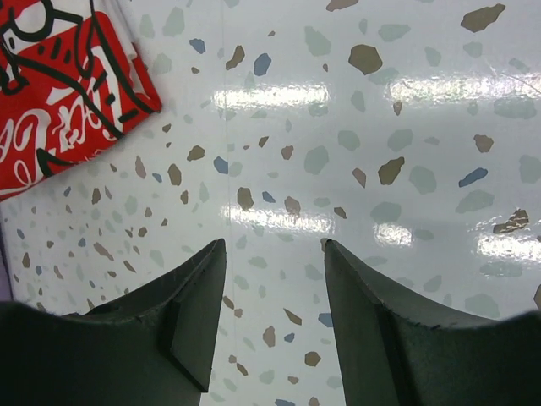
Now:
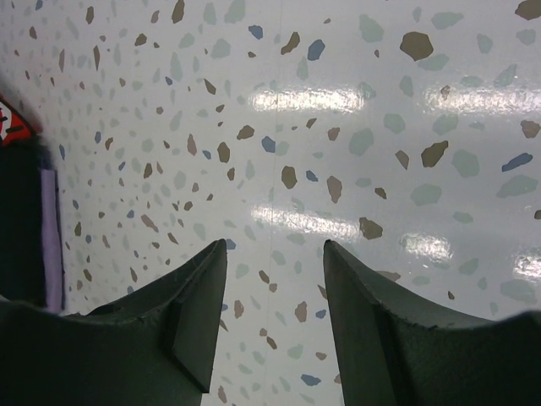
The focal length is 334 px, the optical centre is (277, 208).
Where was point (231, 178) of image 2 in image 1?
[184, 202]
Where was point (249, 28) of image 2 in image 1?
[190, 41]
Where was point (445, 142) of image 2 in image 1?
[401, 158]
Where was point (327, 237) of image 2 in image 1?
[290, 260]
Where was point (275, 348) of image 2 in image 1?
[246, 374]
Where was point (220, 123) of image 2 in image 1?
[168, 144]
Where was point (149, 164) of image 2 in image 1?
[96, 189]
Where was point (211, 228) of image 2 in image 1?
[169, 255]
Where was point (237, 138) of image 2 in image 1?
[188, 159]
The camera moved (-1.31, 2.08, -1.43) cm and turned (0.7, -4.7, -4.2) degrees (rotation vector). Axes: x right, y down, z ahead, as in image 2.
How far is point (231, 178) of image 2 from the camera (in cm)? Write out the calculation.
Match in image 1: (184, 202)
Lens distortion: small
Without the rotation = (184, 202) rotated by (-0.7, 4.7, 4.2) degrees = (213, 200)
Parallax in y = 200 - 178 = 22 px
Pixels from centre = 200 - 208 = -8 px
Depth = (focal length · move down - pixels from centre · move ahead) / parallax = (334 · 2.08 - (-8) · (-1.43)) / 22 = (694.72 - 11.44) / 22 = 683.28 / 22 = 31.1 cm
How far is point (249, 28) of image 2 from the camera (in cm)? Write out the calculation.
Match in image 1: (190, 41)
Lens distortion: small
Without the rotation = (190, 41) rotated by (-0.7, 4.7, 4.2) degrees = (231, 44)
Parallax in x = 231 - 249 = -18 px
Pixels from centre = 231 - 277 = -46 px
Depth = (focal length · move right - pixels from centre · move ahead) / parallax = (334 · (-1.31) - (-46) · (-1.43)) / (-18) = (-437.54 - 65.78) / (-18) = -503.32 / (-18) = 28.0 cm
